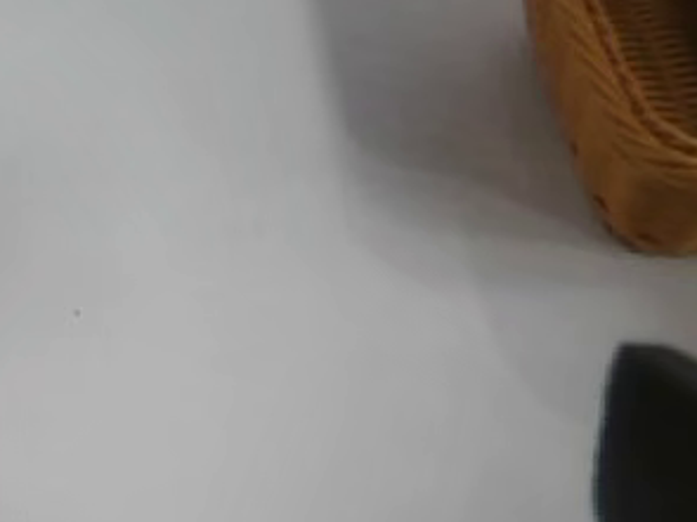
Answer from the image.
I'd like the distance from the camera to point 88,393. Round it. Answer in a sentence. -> It's about 40 centimetres away.
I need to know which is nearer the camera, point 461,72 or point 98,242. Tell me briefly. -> Point 98,242, it seems.
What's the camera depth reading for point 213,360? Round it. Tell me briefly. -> Estimated at 42 centimetres.
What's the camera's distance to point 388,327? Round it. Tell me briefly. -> About 44 centimetres.
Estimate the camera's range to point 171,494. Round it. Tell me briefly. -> Somewhere near 39 centimetres.
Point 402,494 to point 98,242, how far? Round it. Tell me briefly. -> 14 centimetres or so.
